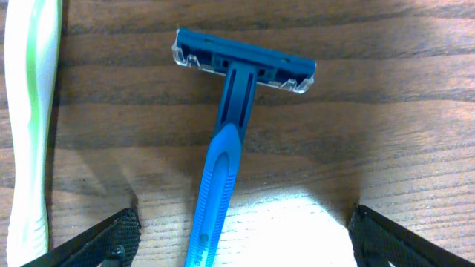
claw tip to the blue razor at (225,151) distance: 4.0 centimeters
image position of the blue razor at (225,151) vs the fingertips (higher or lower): higher
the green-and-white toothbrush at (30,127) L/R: left
